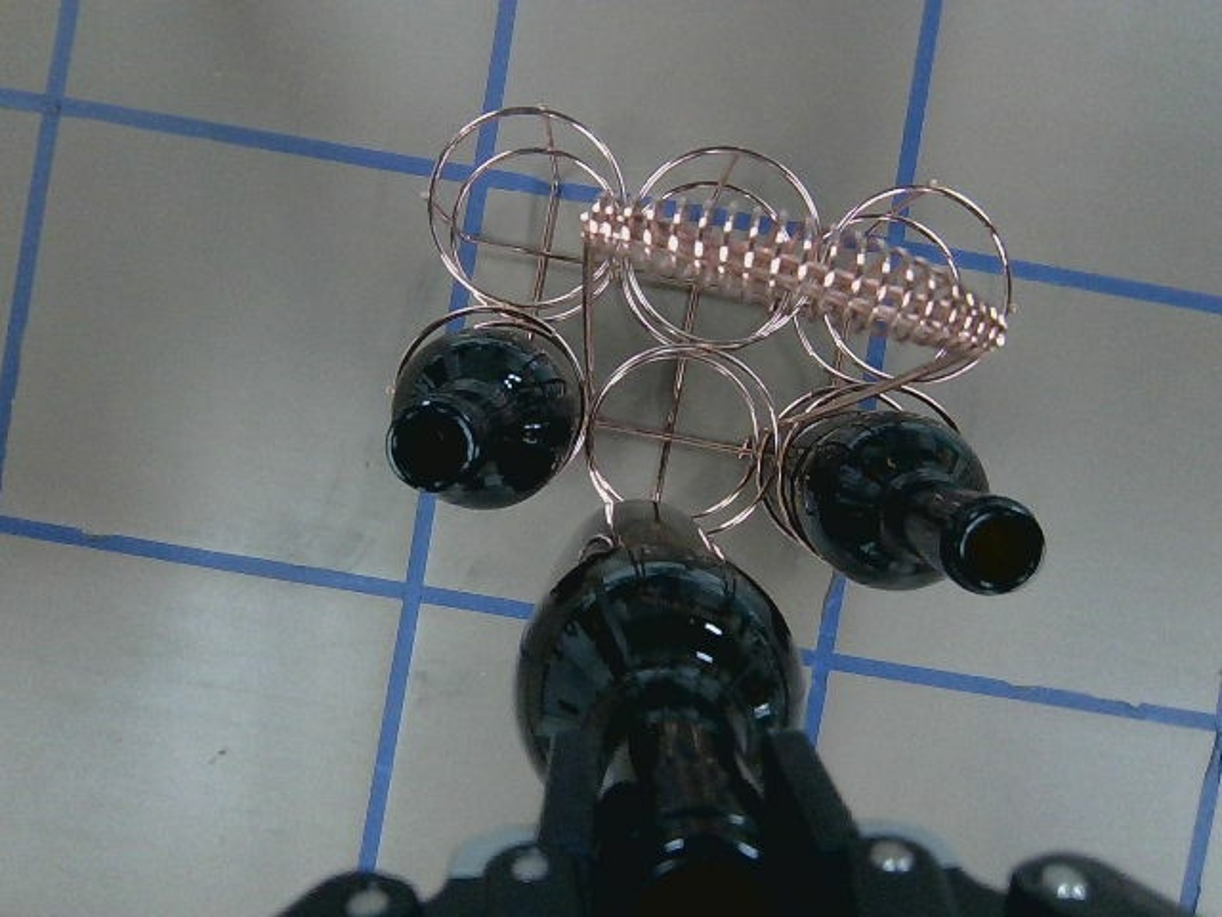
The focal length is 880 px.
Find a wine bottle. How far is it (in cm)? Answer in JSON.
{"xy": [485, 409], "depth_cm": 27.3}
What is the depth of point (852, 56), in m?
0.492
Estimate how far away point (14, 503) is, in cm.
49.7
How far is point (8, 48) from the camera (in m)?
0.488
